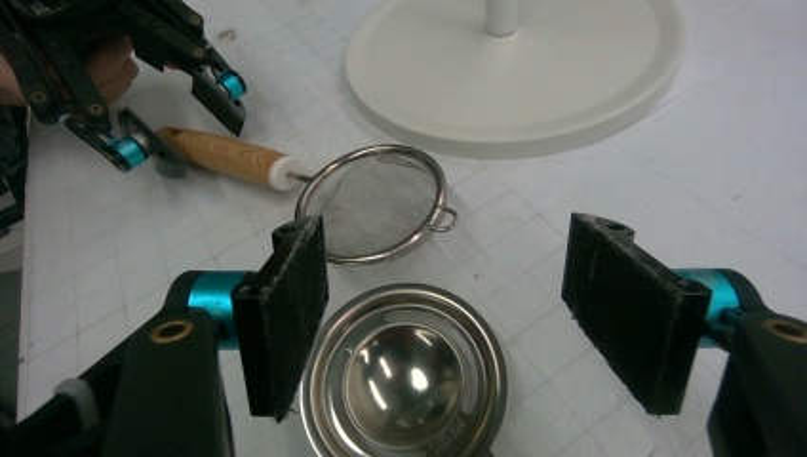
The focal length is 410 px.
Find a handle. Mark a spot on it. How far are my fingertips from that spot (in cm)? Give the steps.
Where the fingertips would meet: pixel (436, 258), depth ≈ 11.2 cm
Handle: pixel (244, 160), depth ≈ 21.6 cm
Forward = object depth - fingertip depth = 21.6 - 11.2 = 10.4 cm
Right of the fingertips ≈ -9.2 cm
Down from the fingertips ≈ -4.4 cm
Total distance = √(forward² + right² + down²) = √(10.4² + (-9.2)² + (-4.4)²) = 14.6 cm
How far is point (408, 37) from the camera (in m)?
0.280
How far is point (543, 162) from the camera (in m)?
0.205
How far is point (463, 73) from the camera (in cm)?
24.3
